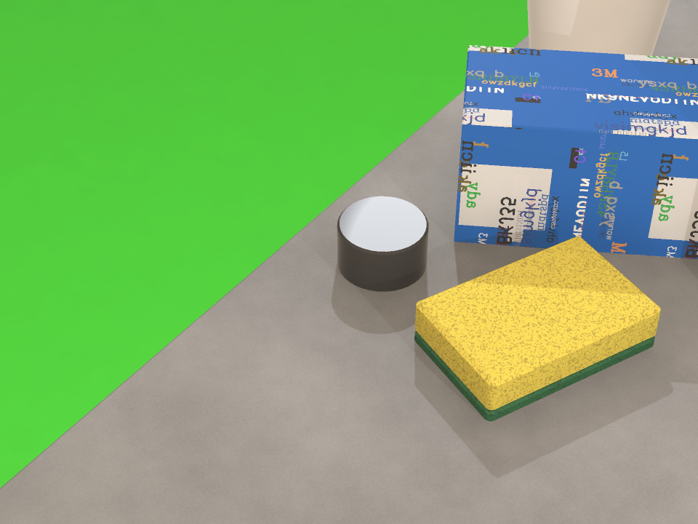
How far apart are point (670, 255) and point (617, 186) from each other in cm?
5.0

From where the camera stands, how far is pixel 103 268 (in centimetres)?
204.7

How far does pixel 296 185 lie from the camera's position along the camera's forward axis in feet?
7.231

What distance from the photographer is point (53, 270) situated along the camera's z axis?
80.44 inches

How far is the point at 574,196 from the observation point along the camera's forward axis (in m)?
0.629

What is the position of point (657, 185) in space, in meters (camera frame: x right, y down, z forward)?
(0.143, -0.036, 0.619)

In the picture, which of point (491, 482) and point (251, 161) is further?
point (251, 161)

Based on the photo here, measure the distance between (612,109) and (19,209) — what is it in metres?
1.672

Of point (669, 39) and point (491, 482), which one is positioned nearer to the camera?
point (491, 482)

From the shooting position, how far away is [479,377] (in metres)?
0.558

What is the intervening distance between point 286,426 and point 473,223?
0.485 feet

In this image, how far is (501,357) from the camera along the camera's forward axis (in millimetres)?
562

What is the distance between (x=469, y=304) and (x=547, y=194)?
78 mm

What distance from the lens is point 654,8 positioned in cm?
68.9

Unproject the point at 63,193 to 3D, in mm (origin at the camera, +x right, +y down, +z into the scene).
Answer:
(-468, -113, 2187)

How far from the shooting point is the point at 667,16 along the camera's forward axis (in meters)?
0.818

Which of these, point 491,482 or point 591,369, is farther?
point 591,369

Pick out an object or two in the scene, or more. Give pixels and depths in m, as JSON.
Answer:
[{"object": "sponge", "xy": [534, 327], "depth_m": 0.576}]
